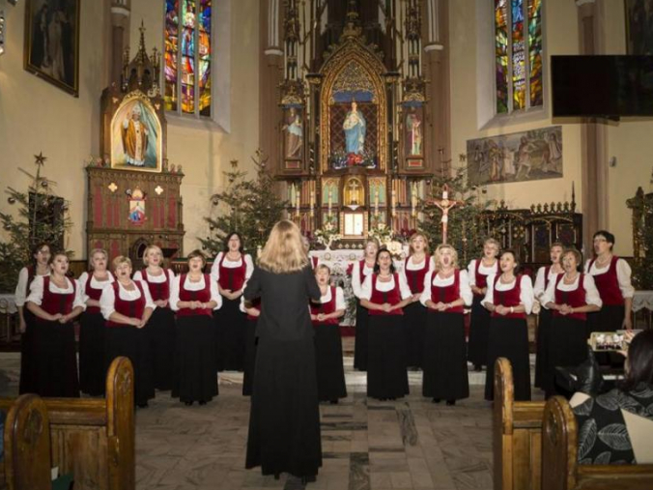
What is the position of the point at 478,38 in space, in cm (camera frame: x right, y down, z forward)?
(434, -589, 1734)

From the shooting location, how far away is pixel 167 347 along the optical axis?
6.90 m

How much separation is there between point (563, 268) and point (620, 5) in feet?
32.9

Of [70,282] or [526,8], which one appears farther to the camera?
[526,8]

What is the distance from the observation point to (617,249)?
13432 mm

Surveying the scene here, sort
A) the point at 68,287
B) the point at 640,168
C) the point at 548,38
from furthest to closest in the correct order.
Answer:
the point at 548,38 > the point at 640,168 > the point at 68,287

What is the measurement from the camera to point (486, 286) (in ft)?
24.2

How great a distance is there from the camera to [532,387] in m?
7.22

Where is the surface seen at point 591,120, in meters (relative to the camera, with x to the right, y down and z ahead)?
(6.27, -2.94, 14.30)

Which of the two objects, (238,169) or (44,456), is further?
(238,169)

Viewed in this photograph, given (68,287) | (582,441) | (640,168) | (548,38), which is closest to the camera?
(582,441)

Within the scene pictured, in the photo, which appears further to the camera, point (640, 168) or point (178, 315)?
point (640, 168)

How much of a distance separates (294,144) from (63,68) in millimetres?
6331

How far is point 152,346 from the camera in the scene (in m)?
6.77

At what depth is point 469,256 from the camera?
12.1m

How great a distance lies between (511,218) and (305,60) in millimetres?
7986

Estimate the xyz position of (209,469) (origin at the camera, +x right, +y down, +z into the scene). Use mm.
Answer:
(-857, 1638, 4503)

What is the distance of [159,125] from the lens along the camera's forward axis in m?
14.8

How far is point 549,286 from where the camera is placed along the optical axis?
6342 mm

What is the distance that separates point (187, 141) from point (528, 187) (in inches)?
364

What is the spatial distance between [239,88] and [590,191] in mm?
10140

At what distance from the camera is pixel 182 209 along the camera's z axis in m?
15.5

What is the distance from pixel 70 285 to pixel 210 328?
55.6 inches
